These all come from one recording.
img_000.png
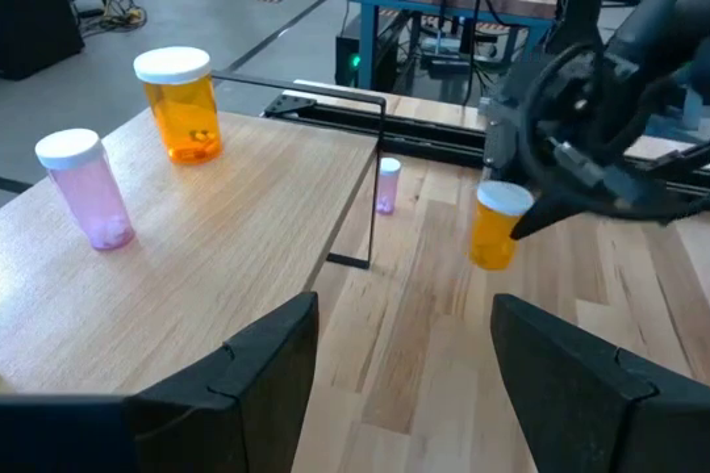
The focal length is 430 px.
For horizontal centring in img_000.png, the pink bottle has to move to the right.
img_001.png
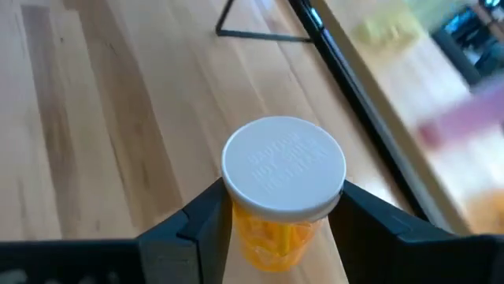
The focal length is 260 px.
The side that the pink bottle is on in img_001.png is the right.
